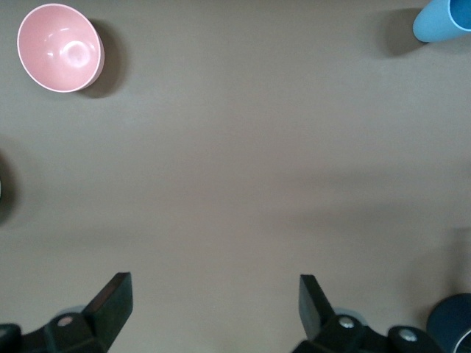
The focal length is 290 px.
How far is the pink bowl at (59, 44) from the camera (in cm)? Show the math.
Physical span ≈ 13.4 cm
Edges: (31, 77), (87, 21)
Span in pixels = √((87 − 31)² + (77 − 21)²) = 79 px
Depth = focal length × physical span / span in pixels = 290 × 13.4 / 79 = 49.2 cm
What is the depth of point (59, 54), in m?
0.498
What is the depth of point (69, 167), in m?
0.550
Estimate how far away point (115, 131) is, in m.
0.536
